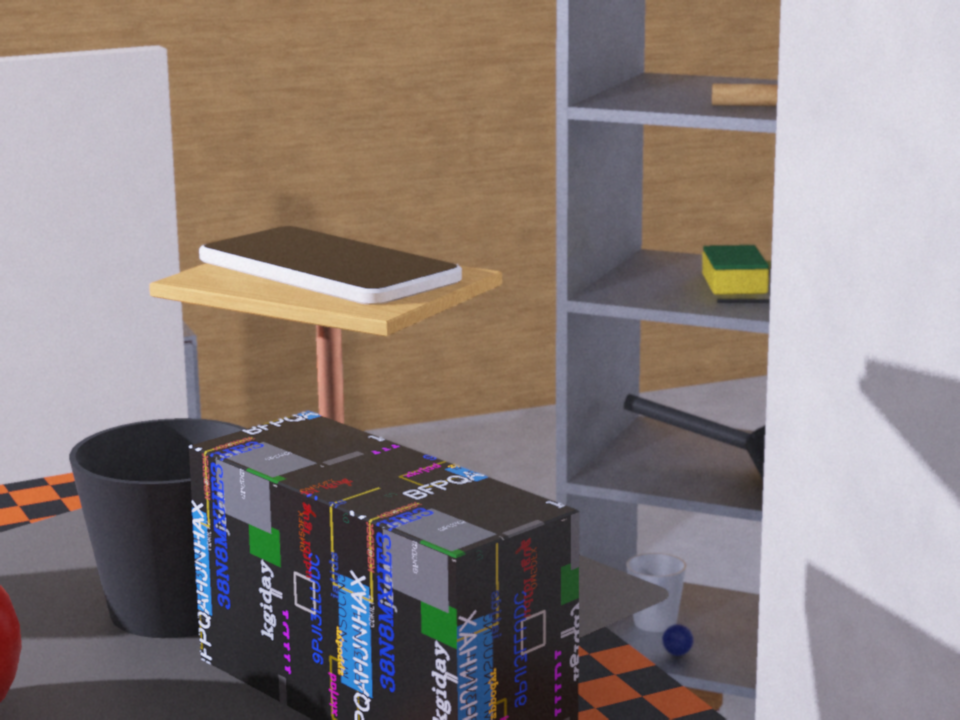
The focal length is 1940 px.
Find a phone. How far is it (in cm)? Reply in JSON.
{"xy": [331, 264], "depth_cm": 101.0}
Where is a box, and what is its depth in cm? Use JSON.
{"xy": [381, 578], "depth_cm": 76.4}
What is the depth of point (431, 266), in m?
1.00
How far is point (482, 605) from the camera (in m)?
0.74
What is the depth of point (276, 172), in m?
3.79
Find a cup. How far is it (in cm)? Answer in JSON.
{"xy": [144, 520], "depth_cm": 87.2}
